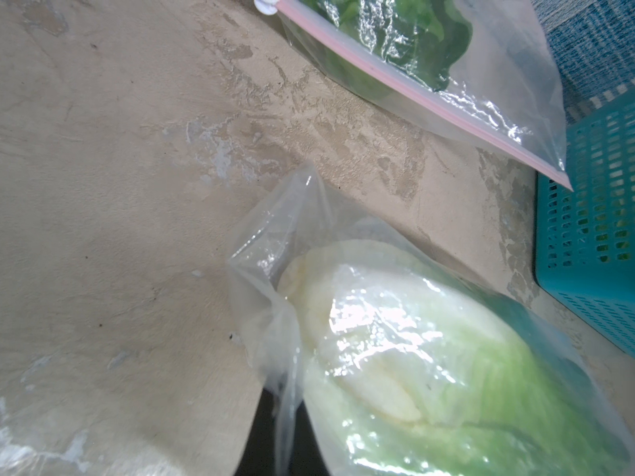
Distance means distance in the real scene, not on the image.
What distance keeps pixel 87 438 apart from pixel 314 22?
22.9cm

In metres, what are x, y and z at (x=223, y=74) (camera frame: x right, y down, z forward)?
(-0.062, -0.101, 0.166)

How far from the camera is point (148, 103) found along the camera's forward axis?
0.139 m

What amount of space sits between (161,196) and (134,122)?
41 millimetres

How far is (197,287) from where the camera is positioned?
0.141 metres

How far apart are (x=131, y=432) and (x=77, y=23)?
0.652 ft

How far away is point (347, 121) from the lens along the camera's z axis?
0.721 feet

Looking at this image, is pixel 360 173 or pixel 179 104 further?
pixel 360 173

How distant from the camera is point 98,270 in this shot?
4.61 inches

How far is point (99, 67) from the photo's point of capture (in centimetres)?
12.7

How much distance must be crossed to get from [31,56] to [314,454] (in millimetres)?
198

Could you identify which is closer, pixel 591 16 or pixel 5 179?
pixel 5 179

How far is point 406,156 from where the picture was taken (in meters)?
0.253

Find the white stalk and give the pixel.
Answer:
(387, 350)

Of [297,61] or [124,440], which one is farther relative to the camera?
[297,61]

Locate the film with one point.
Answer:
(285, 329)

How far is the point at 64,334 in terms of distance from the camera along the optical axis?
4.24 inches

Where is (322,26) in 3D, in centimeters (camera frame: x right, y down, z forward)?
(0.2, -11.5, 15.4)

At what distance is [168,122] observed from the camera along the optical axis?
143 mm
